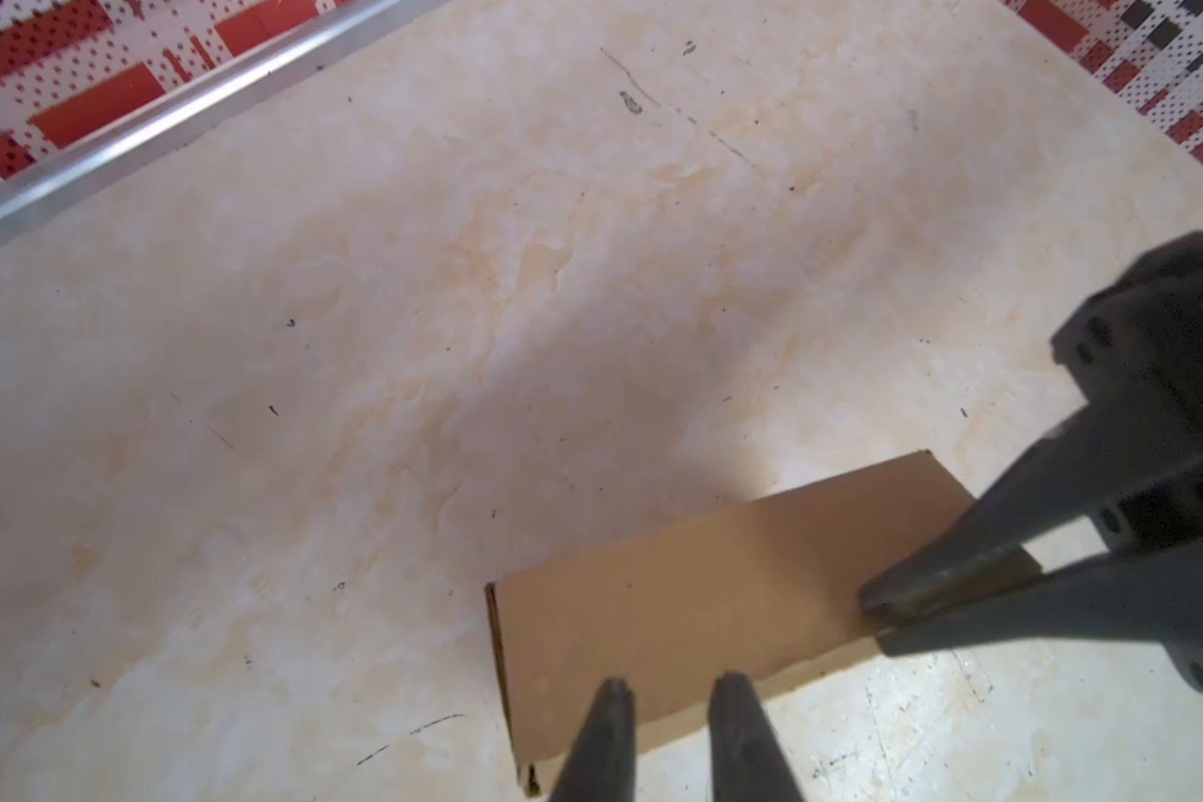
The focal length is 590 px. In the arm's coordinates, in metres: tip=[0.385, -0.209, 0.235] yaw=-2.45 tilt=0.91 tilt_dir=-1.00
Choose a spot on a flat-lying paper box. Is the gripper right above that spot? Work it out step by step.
Flat-lying paper box: at (732, 592)
Spot straight below the gripper: (596, 683)
Gap right in the image ≈ 0.028 m
Gap up in the image ≈ 0.024 m
Image right, in the arm's axes = (cos(yaw), sin(yaw)) = (cos(-2.45), sin(-2.45)) = (-0.770, -0.638)
Image up, in the arm's axes = (-sin(yaw), cos(yaw)) = (0.638, -0.770)
Move = gap right · image right + gap up · image up = 0.028 · (-0.770, -0.638) + 0.024 · (0.638, -0.770) = (-0.006, -0.036) m
New position = tip + move = (0.385, -0.209) + (-0.006, -0.036) = (0.379, -0.245) m
Length of the move = √((-0.006)² + (-0.036)²) = 0.036 m
Lined up (within 0.02 m)? 0.036 ≥ 0.02, so no
